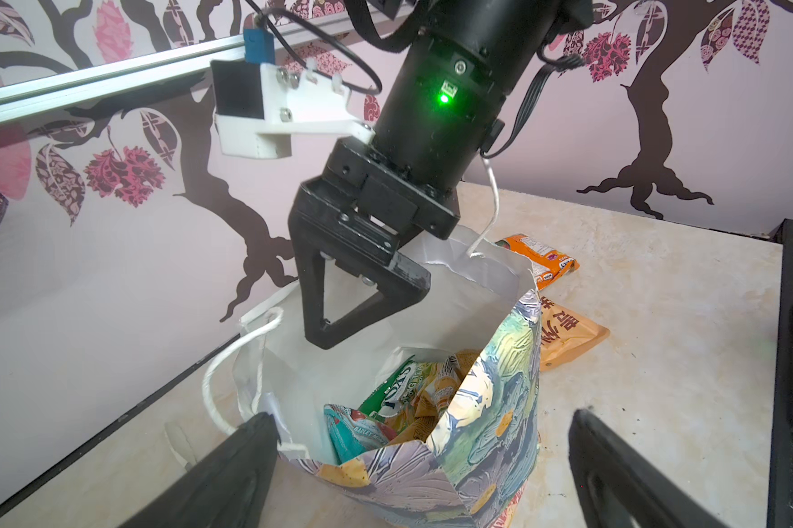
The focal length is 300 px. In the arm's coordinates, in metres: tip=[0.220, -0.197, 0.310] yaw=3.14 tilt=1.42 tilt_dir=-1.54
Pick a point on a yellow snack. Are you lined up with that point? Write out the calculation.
Yellow snack: pixel (572, 333)
Where the gripper would land if lowered vertically: below the picture
Offset right in the picture ≈ 0.166 m
Offset up in the picture ≈ 0.234 m
Picture right, in the arm's axes = (cos(yaw), sin(yaw)) = (cos(3.14), sin(3.14)) = (-1.000, 0.002)
Picture up, in the arm's axes = (-sin(yaw), cos(yaw)) = (-0.002, -1.000)
Move = offset right × picture right + offset up × picture up = 0.166 × (-1.000, 0.002) + 0.234 × (-0.002, -1.000) = (-0.166, -0.234) m
New position = tip + move = (0.220, -0.197) + (-0.166, -0.234) = (0.054, -0.431) m
Length of the move = √((-0.166)² + (-0.234)²) = 0.287 m
Lined up (within 0.02 m)? 0.287 ≥ 0.02, so no
